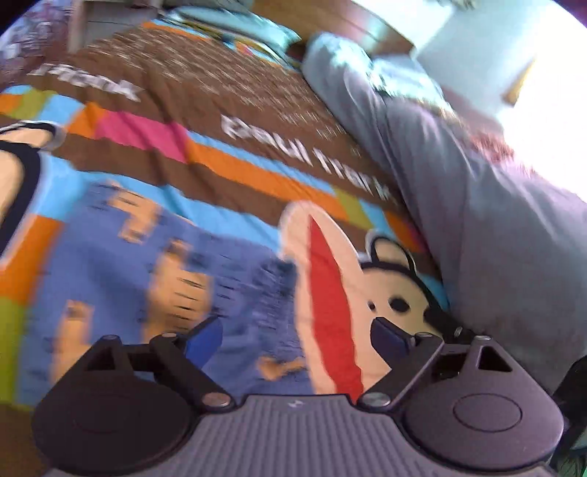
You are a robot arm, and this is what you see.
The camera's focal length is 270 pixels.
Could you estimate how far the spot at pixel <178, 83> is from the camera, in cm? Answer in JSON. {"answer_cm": 45.2}
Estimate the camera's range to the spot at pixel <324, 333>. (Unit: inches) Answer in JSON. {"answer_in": 10.9}
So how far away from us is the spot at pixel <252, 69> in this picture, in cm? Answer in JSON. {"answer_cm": 75.1}
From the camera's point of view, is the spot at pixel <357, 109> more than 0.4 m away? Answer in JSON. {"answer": true}
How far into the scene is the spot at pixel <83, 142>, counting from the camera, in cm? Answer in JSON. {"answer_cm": 24.7}
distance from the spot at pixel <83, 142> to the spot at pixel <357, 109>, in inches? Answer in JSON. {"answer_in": 28.4}
